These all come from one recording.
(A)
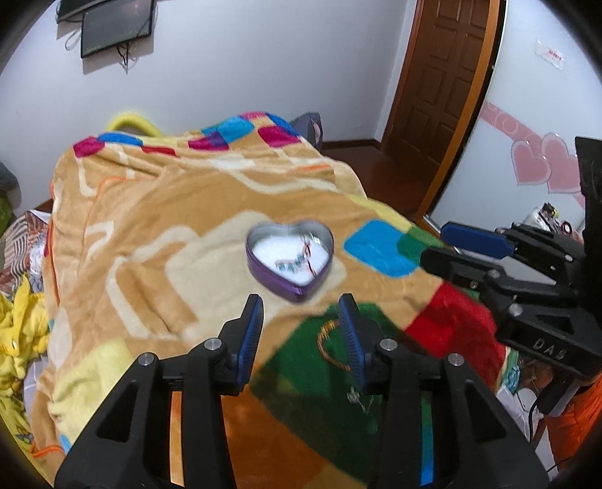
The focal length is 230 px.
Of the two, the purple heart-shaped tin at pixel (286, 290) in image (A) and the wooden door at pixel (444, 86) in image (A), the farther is the wooden door.
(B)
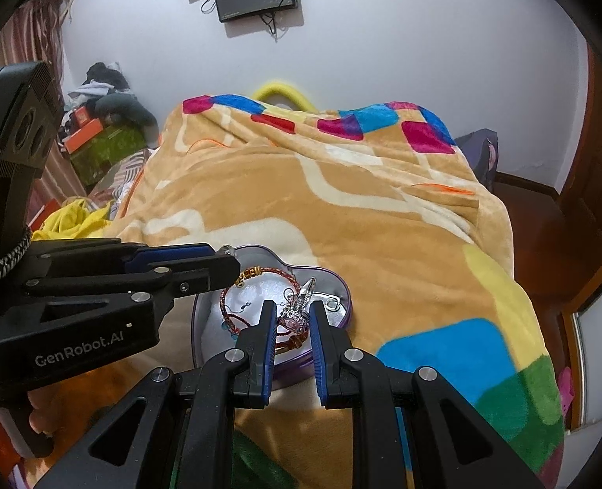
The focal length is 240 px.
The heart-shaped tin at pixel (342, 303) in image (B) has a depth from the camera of 134 mm.
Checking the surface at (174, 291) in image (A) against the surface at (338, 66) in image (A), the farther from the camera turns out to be the surface at (338, 66) in image (A).
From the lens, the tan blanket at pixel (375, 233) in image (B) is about 206 mm away.
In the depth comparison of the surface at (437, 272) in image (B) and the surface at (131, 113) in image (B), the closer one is the surface at (437, 272) in image (B).
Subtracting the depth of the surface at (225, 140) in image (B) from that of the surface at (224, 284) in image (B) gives -341 mm.
